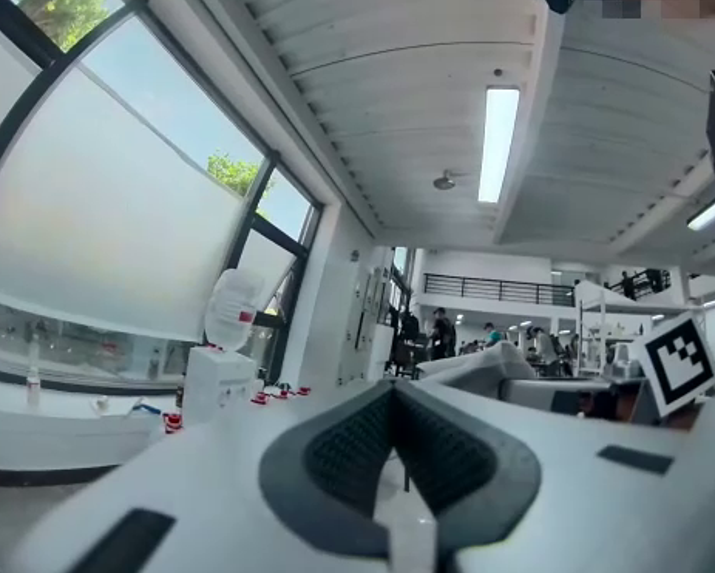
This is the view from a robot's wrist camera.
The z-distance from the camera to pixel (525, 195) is 2.06 metres.
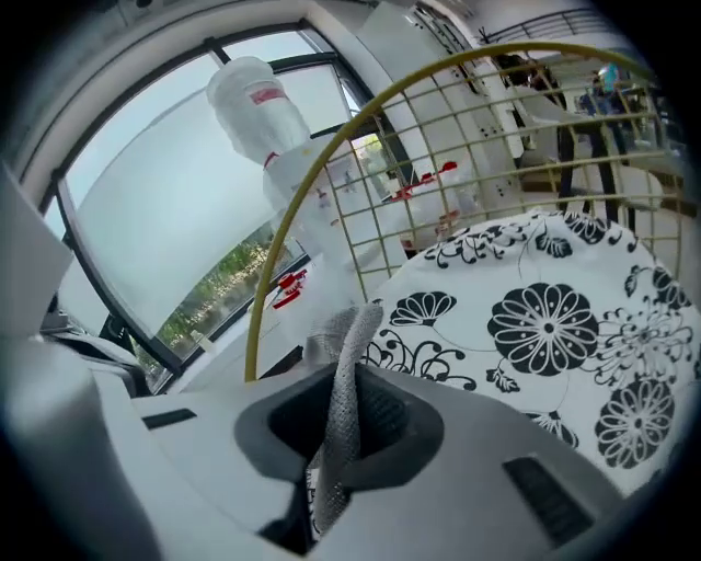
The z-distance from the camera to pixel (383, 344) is 0.17 metres.
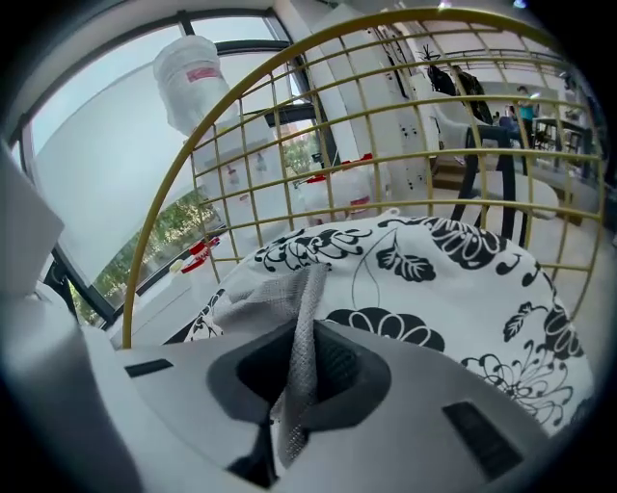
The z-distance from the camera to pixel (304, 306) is 0.10 metres.
